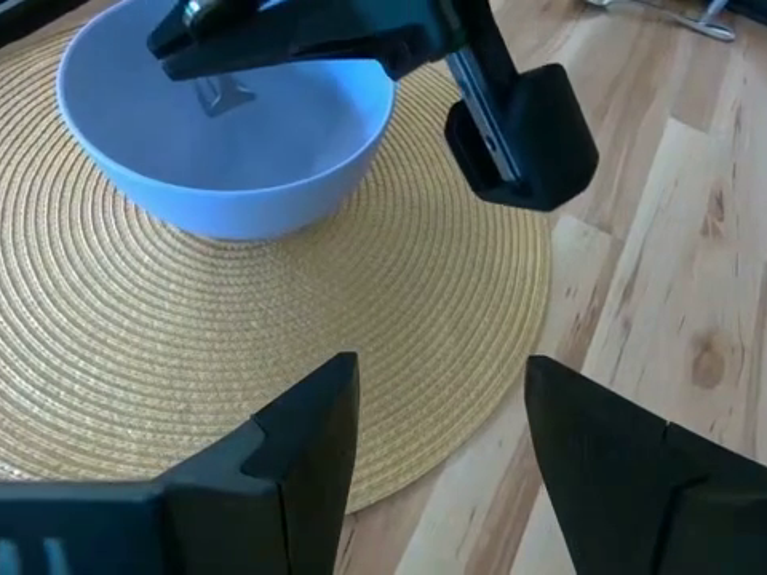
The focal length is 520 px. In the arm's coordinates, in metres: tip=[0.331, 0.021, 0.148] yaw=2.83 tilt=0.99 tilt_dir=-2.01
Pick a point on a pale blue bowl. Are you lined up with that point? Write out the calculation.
Pale blue bowl: at (224, 152)
Spot straight below the gripper: (365, 528)
Gap right in the picture ~ -0.095 m
Gap up in the picture ~ 0.191 m
Picture right, in the arm's axes = (cos(yaw), sin(yaw)) = (cos(2.83), sin(2.83)) = (-0.952, 0.307)
Picture up, in the arm's axes = (-sin(yaw), cos(yaw)) = (-0.307, -0.952)
Move = gap right * picture right + gap up * picture up = -0.095 * (-0.952, 0.307) + 0.191 * (-0.307, -0.952) = (0.032, -0.211) m
Target = tip + move = (0.331, 0.021) + (0.032, -0.211) = (0.363, -0.190) m
Distance to move = sqrt(0.032**2 + (-0.211)**2) = 0.213 m
Lined up (within 0.02 m)? 0.213 >= 0.02, so no
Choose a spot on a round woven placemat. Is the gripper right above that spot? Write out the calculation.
Round woven placemat: at (80, 334)
Spot straight below the gripper: (365, 528)
Gap right in the picture ~ -0.143 m
Gap up in the picture ~ 0.080 m
Picture right, in the arm's axes = (cos(yaw), sin(yaw)) = (cos(2.83), sin(2.83)) = (-0.952, 0.307)
Picture up, in the arm's axes = (-sin(yaw), cos(yaw)) = (-0.307, -0.952)
Move = gap right * picture right + gap up * picture up = -0.143 * (-0.952, 0.307) + 0.080 * (-0.307, -0.952) = (0.112, -0.120) m
Target = tip + move = (0.331, 0.021) + (0.112, -0.120) = (0.443, -0.099) m
Distance to move = sqrt(0.112**2 + (-0.120)**2) = 0.164 m
Lined up (within 0.02 m)? 0.164 >= 0.02, so no
